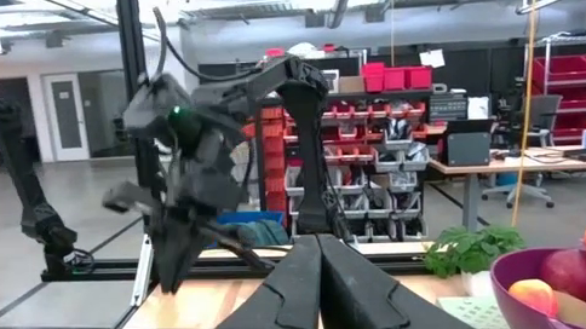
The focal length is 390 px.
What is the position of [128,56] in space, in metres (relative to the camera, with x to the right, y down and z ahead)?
(-0.324, -0.213, 0.769)

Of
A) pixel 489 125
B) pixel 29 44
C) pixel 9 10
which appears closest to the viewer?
pixel 489 125

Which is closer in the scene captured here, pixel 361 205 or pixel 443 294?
pixel 443 294

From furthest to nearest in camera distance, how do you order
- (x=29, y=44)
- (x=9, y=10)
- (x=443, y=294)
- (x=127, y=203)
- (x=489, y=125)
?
(x=29, y=44) > (x=9, y=10) > (x=489, y=125) > (x=443, y=294) > (x=127, y=203)

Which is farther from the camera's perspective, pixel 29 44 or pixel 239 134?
pixel 29 44

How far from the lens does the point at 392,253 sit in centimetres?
89.4

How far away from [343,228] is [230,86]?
0.45 metres

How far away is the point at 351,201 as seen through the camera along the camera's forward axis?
2505 millimetres

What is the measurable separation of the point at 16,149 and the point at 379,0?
15.902ft

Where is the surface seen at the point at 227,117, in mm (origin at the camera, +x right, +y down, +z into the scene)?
(-83, -58, 491)

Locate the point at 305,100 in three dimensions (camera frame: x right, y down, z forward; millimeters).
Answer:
(22, -116, 731)

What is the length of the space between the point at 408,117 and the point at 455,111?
5.395ft

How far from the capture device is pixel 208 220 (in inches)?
17.54

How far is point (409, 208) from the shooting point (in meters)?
2.45

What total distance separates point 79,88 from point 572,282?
546.3 centimetres

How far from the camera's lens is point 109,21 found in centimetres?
447.2

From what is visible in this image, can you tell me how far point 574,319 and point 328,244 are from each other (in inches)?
11.04

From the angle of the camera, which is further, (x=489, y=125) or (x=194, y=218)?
(x=489, y=125)

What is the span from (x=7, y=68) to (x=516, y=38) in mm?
6279

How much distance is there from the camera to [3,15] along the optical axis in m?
4.47

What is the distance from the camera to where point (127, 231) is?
130.15 inches

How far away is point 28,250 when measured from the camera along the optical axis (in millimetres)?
3178

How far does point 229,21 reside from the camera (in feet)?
16.54
